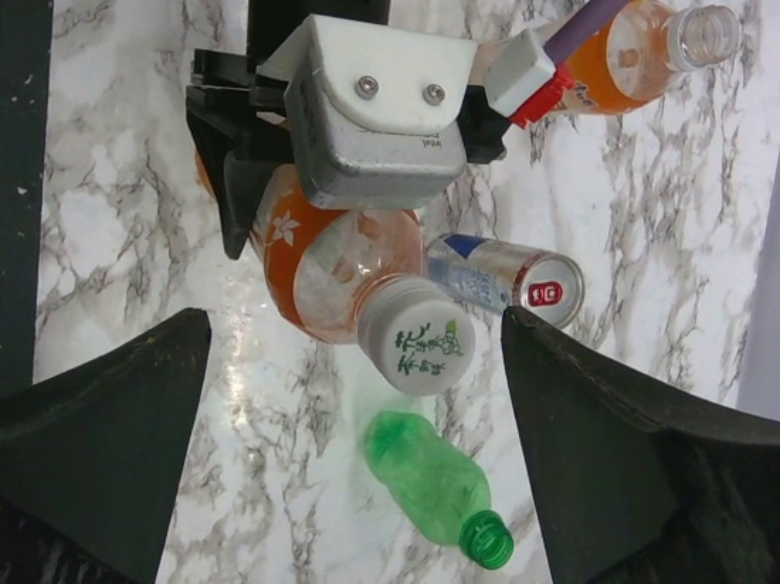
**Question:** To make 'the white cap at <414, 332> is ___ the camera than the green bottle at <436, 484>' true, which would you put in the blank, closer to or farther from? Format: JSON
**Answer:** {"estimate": "closer to"}

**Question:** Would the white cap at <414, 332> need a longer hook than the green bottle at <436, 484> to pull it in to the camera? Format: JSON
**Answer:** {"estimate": "no"}

